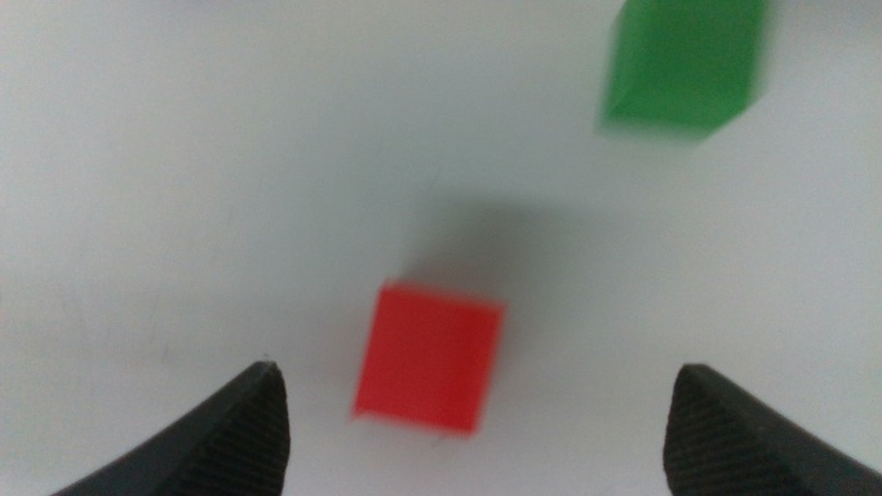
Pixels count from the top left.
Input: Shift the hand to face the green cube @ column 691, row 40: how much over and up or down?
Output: right by 84 mm / up by 62 mm
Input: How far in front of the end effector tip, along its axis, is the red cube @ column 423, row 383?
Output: approximately 94 mm
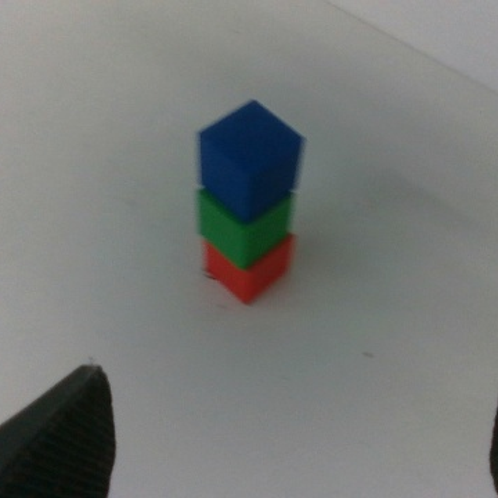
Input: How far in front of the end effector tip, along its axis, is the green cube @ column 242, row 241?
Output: approximately 306 mm
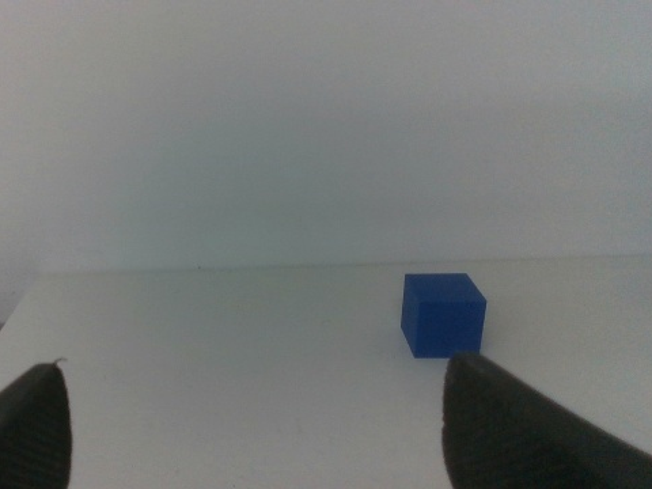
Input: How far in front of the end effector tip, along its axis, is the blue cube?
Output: approximately 316 mm
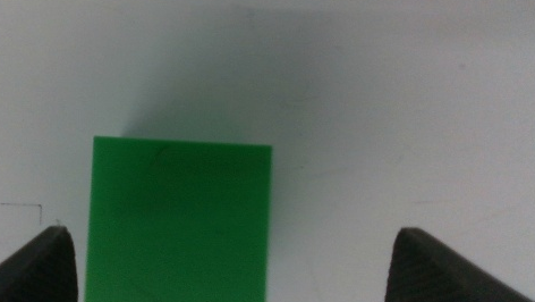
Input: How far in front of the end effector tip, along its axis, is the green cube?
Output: approximately 23 mm
